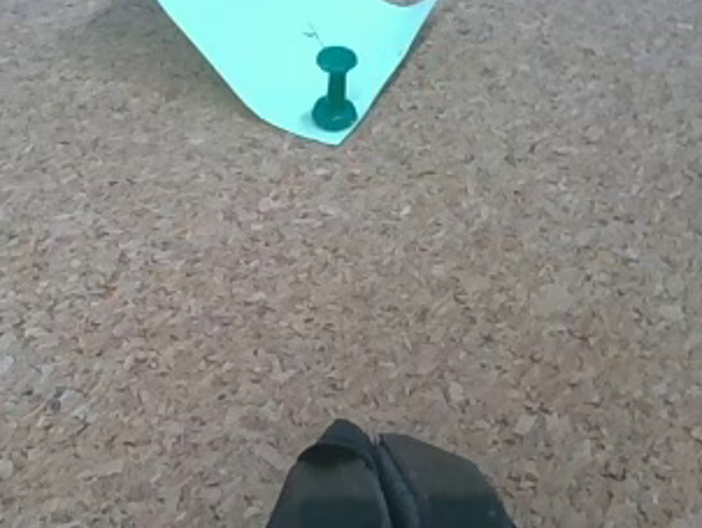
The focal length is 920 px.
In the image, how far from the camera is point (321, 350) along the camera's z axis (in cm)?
12.3

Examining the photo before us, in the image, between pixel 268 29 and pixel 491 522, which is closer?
pixel 491 522

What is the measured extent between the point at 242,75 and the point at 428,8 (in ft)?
0.153

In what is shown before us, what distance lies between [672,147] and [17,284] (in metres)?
0.110

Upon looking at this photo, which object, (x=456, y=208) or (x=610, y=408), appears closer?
(x=610, y=408)

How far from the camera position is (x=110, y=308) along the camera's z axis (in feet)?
0.420

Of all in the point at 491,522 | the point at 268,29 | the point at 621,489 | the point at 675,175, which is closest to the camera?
the point at 491,522

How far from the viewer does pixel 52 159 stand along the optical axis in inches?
6.11

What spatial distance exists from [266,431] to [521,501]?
3.2 cm

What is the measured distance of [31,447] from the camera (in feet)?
0.357

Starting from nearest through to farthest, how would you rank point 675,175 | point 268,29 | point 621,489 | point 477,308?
point 621,489 → point 477,308 → point 675,175 → point 268,29

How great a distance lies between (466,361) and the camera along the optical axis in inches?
4.82

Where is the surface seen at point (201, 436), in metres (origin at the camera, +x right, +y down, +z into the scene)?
(-0.018, 0.021, 0.111)

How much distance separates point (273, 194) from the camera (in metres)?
0.149

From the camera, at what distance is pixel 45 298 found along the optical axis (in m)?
0.129

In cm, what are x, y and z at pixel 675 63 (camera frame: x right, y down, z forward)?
(6.2, -3.8, 18.4)

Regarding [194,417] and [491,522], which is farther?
[194,417]

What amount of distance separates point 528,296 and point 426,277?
15 millimetres

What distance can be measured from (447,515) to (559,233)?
0.074m

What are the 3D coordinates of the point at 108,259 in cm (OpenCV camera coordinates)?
(-3.6, -0.1, 13.6)

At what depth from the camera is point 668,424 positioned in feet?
0.378

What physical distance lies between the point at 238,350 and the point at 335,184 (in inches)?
1.57

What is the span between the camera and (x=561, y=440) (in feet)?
0.369
